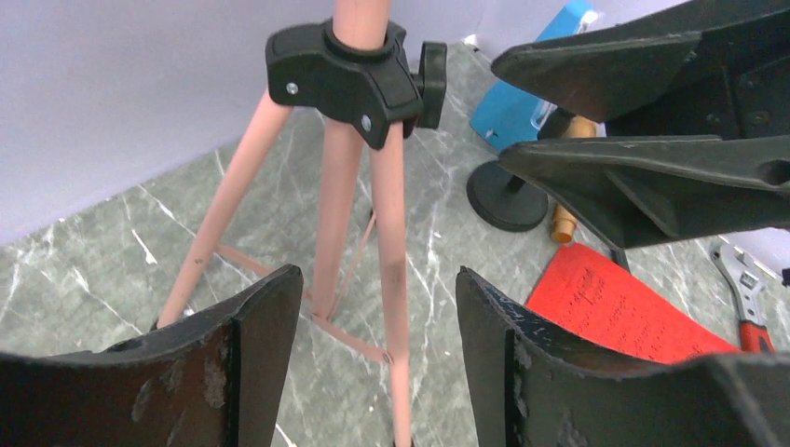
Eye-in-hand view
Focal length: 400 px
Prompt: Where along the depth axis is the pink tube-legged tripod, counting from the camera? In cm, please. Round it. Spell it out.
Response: fourteen centimetres

